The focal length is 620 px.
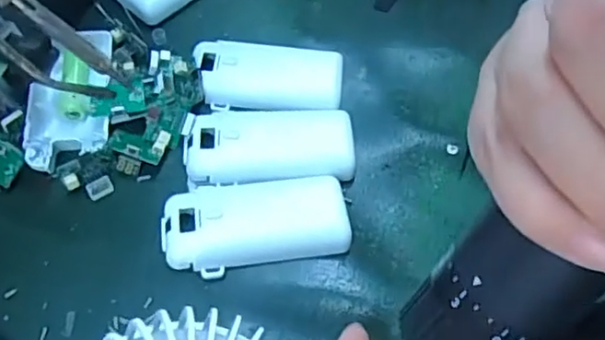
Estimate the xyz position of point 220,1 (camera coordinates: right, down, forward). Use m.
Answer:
(-0.055, -0.113, 0.410)

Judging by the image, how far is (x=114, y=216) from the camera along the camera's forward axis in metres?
0.334

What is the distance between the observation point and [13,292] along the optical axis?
0.314 m

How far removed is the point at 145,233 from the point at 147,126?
0.063 m

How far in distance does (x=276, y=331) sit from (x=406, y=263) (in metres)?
0.075

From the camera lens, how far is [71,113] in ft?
1.162

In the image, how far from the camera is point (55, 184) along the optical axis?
0.336 m

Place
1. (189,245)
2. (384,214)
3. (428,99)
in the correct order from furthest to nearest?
(428,99) > (384,214) > (189,245)

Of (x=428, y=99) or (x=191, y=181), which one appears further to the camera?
(x=428, y=99)

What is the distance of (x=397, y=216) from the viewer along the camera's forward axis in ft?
1.123

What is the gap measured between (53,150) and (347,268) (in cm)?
17.4

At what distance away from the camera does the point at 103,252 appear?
0.325 metres

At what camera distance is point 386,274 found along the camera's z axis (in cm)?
32.0

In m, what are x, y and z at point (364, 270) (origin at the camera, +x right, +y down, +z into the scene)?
(0.031, 0.051, 0.319)

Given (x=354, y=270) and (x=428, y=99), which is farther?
(x=428, y=99)

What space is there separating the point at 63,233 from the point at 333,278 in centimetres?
14.4

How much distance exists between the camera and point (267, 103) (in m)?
0.366

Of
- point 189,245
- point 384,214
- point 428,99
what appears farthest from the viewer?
point 428,99

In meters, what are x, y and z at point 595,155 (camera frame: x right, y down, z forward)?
(0.060, -0.003, 0.128)

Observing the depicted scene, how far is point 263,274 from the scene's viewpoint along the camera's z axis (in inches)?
12.41

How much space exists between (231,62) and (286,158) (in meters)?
0.073

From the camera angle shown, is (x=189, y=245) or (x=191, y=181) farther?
(x=191, y=181)

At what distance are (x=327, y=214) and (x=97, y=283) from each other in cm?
12.3
